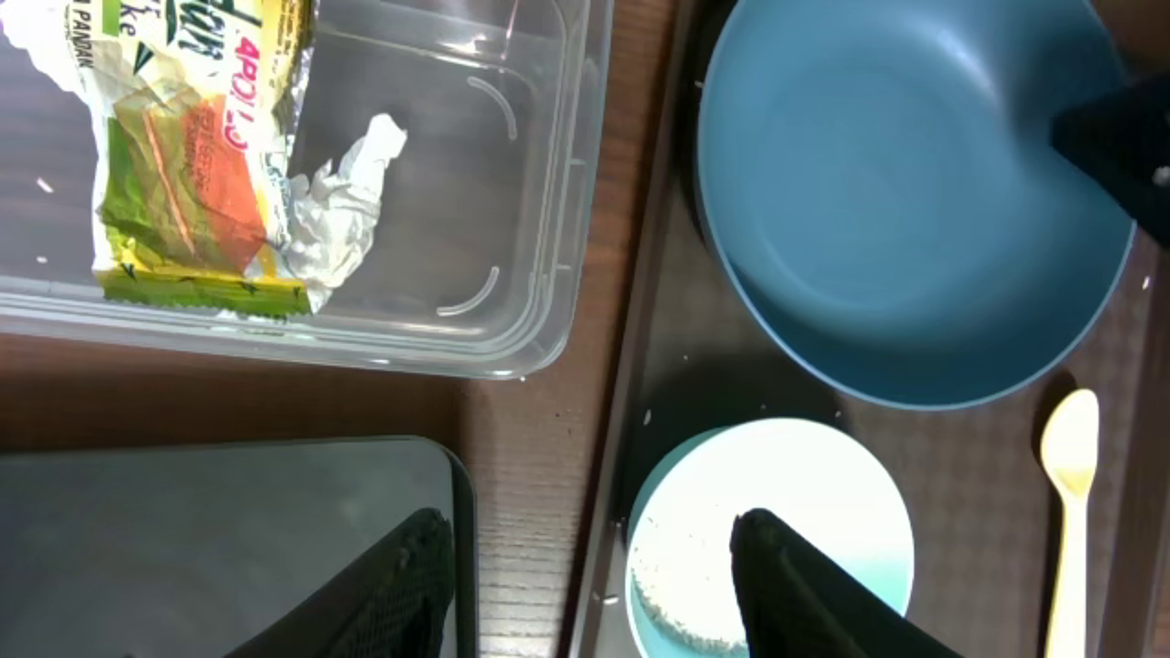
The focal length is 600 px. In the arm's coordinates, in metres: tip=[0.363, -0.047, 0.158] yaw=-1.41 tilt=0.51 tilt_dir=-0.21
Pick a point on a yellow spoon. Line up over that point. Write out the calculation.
Yellow spoon: at (1070, 430)
Where the gripper would land: (510, 413)
Gap right in the picture ≈ 0.280 m
Gap up in the picture ≈ -0.011 m
Picture right, in the arm's axes = (cos(yaw), sin(yaw)) = (cos(-1.41), sin(-1.41)) = (0.160, -0.987)
Picture up, in the arm's axes = (-sin(yaw), cos(yaw)) = (0.987, 0.160)
Move = gap right × picture right + gap up × picture up = 0.280 × (0.160, -0.987) + (-0.011) × (0.987, 0.160) = (0.034, -0.278) m
Goal = tip + move = (0.363, -0.047) + (0.034, -0.278) = (0.397, -0.325) m
Distance to move = √(0.034² + (-0.278)²) = 0.280 m
Lined up to begin with (within 0.02 m)? 0.280 ≥ 0.02, so no
